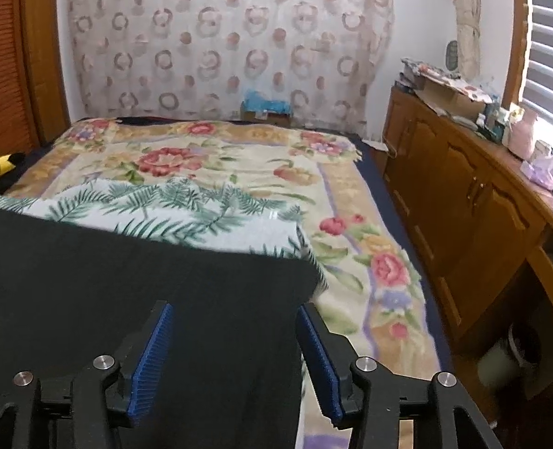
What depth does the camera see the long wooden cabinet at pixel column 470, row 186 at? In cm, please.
100.4 centimetres
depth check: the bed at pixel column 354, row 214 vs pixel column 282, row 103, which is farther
pixel column 282, row 103
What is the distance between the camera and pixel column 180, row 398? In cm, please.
14.6 centimetres
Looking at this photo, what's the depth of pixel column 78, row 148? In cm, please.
100.6 centimetres
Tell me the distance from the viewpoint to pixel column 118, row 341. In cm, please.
16.9 centimetres
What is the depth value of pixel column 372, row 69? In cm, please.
165.1 centimetres
